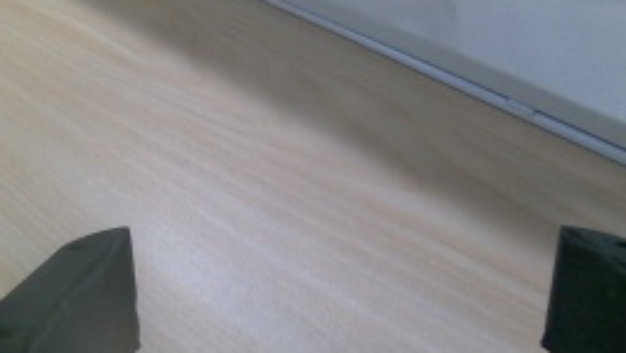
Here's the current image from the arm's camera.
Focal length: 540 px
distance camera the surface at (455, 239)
approx. 16.5 cm

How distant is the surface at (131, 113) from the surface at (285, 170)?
approx. 6.7 cm

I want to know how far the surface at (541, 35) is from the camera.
approx. 19.7 cm

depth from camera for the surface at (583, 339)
approx. 9.1 cm

